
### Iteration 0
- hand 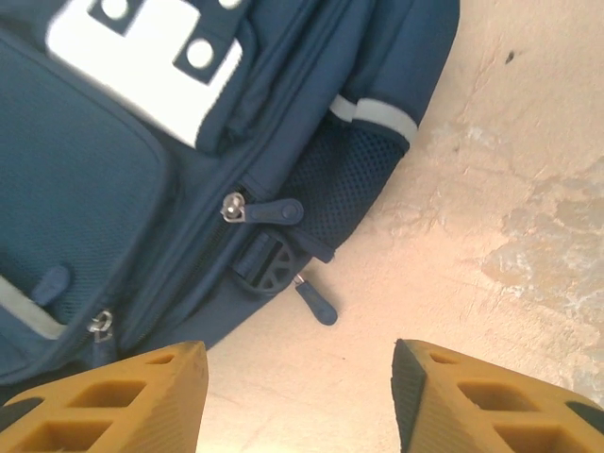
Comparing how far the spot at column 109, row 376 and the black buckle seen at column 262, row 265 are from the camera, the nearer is the spot at column 109, row 376.
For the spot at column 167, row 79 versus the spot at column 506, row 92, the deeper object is the spot at column 506, row 92.
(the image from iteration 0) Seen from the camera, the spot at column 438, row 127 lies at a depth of 231 mm.
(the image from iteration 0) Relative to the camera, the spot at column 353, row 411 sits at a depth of 213 mm.

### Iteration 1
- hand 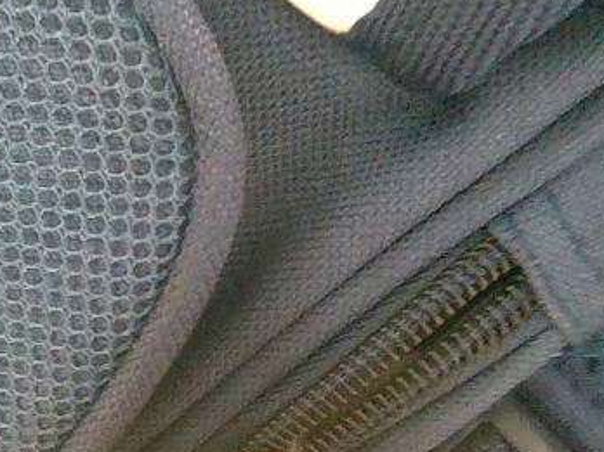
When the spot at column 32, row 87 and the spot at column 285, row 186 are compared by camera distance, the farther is the spot at column 285, row 186.

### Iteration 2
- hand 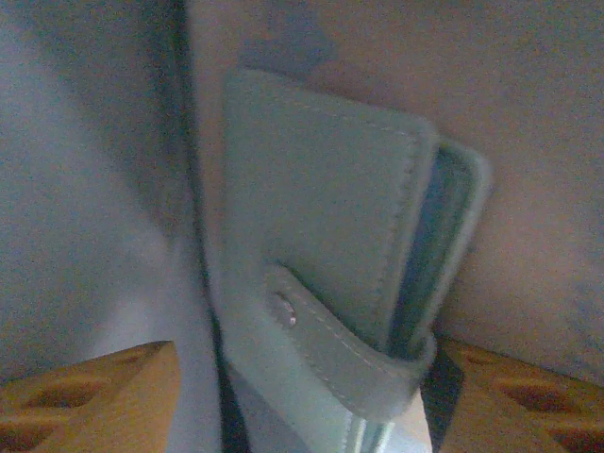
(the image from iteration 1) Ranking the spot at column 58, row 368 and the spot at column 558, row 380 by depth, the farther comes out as the spot at column 558, row 380.
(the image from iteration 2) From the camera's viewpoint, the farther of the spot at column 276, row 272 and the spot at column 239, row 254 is the spot at column 239, row 254.
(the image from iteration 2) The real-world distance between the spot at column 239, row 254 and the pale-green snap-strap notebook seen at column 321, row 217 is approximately 40 mm.
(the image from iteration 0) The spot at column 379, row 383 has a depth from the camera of 213 mm.
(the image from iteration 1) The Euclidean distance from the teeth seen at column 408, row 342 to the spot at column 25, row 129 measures 54 mm.
